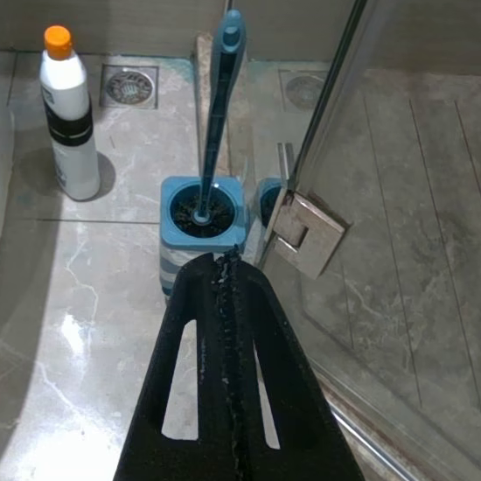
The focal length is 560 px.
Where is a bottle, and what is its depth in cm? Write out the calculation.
Location: (62, 67)
Opposite edges: (47, 116), (90, 109)
Apparent size = √((90 − 47)² + (116 − 109)²) = 44 px
Physical size ≈ 5.4 cm
Distance from the camera = focal length × physical size ÷ apparent size = 560 × 5.4 ÷ 44 = 68.7 cm
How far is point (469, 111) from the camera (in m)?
0.33
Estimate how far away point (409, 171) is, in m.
0.38
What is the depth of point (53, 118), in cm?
69.9
